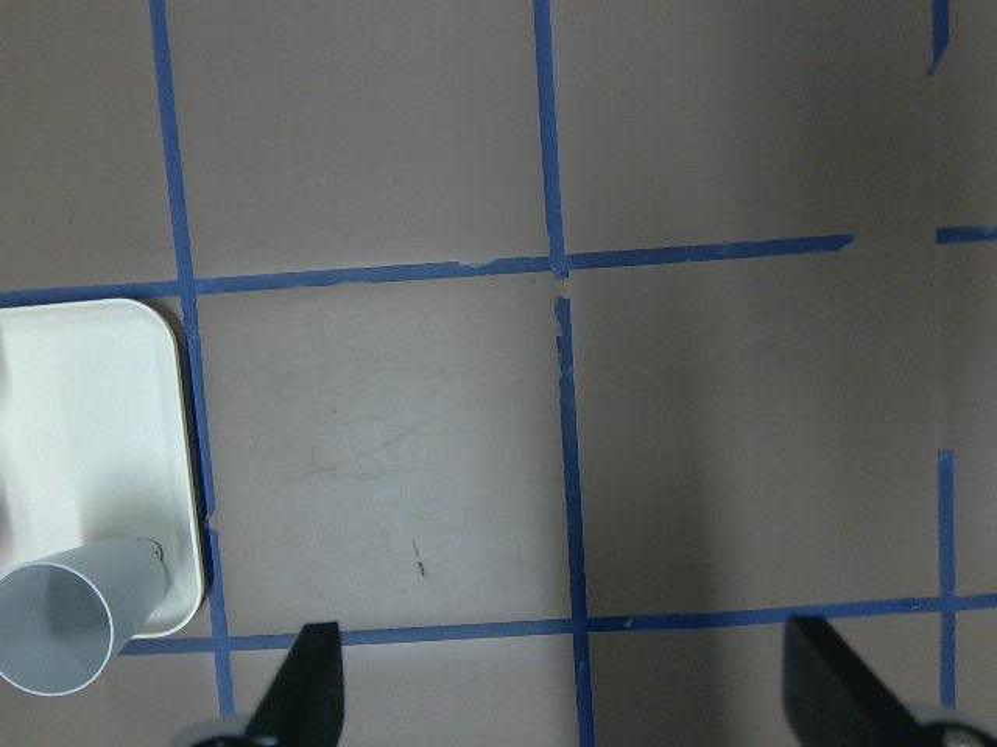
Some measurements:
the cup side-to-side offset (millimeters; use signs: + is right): -282
